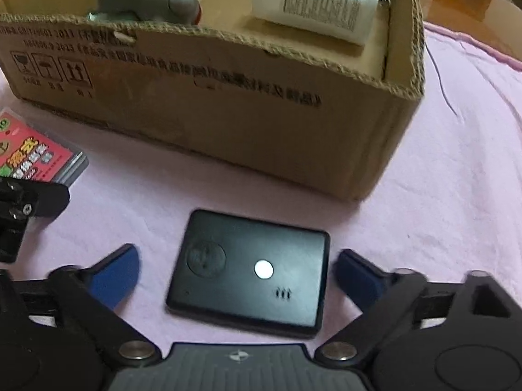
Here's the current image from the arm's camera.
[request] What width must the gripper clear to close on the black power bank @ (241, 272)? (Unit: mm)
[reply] I'd say 65 mm.
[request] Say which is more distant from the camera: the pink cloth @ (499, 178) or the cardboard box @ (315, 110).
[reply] The pink cloth is farther.
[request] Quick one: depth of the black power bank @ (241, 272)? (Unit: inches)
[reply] Roughly 5.6 in.
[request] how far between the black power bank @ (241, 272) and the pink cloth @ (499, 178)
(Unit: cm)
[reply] ~17.9 cm
